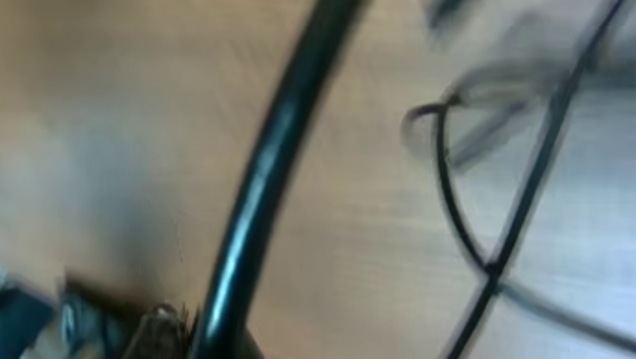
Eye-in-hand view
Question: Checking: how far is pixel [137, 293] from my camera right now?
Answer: The camera is 59.3 centimeters from pixel [137, 293].

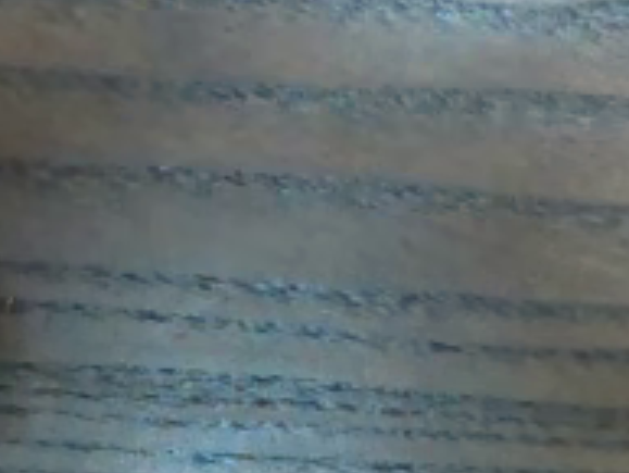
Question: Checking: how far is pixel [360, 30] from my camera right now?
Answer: The camera is 10.3 centimeters from pixel [360, 30].

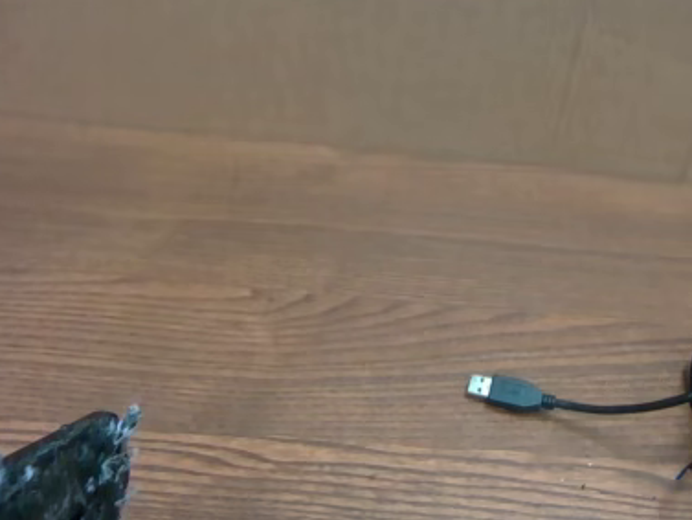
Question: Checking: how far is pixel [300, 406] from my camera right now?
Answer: The camera is 32.5 centimeters from pixel [300, 406].

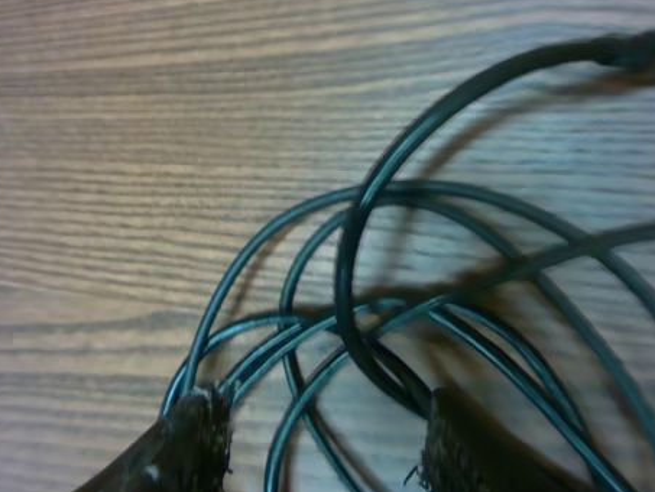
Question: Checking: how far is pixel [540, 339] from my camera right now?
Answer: The camera is 13.9 centimeters from pixel [540, 339].

